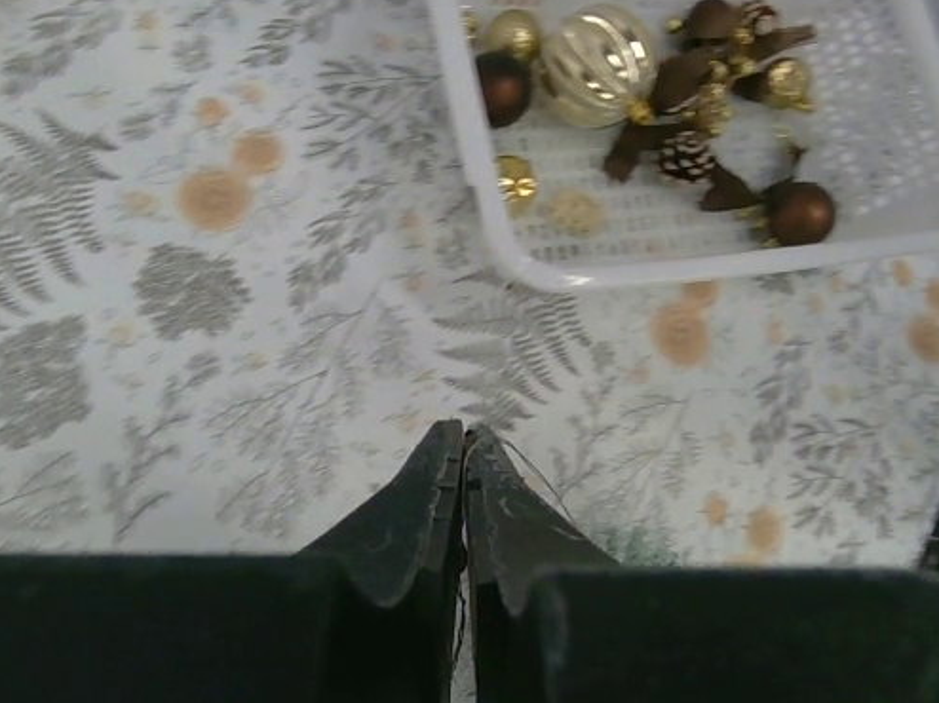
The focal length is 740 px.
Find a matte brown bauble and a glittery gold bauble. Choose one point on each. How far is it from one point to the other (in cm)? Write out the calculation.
Matte brown bauble: pixel (502, 73), depth ≈ 45.9 cm
Glittery gold bauble: pixel (512, 33), depth ≈ 48.2 cm
Difference across the image ≈ 3.5 cm
Depth difference = 48.2 - 45.9 = 2.3 cm
Distance = √(difference across the image² + depth difference²) = √(3.5² + 2.3²) = 4.2 cm
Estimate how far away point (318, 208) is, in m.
0.458
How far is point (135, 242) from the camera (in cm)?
42.2
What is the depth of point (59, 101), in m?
0.429
